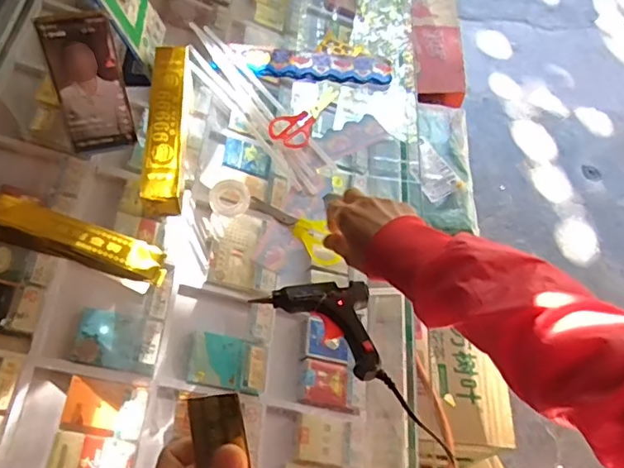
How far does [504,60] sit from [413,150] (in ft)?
3.597

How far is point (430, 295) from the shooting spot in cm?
43.9

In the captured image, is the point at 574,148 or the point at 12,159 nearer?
the point at 12,159

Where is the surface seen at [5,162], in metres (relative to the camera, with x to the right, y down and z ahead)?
(-0.392, -0.091, 0.669)

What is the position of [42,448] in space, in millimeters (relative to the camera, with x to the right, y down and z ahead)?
(-288, 230, 563)

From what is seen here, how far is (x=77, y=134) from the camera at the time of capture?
620 mm

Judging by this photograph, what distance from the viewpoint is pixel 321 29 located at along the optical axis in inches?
41.04

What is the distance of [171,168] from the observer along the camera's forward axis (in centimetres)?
59.5

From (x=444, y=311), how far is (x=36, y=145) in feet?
1.856

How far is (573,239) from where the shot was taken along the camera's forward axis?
1.550 meters

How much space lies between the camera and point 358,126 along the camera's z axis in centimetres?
70.9

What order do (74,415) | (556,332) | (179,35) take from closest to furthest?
(556,332), (74,415), (179,35)

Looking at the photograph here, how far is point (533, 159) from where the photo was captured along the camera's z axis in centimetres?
167.9

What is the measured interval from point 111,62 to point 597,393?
1.778ft

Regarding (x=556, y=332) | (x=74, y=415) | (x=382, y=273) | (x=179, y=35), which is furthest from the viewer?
(x=179, y=35)

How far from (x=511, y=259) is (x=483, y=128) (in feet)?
4.478

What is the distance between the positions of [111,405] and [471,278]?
1.351 ft

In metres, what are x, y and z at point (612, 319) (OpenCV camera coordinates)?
(0.201, 0.058, 0.381)

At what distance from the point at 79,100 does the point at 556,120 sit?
1.569m

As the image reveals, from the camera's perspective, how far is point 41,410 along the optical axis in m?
0.576

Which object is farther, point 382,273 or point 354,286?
point 354,286

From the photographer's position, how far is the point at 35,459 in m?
0.557

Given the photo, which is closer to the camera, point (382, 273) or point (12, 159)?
point (382, 273)
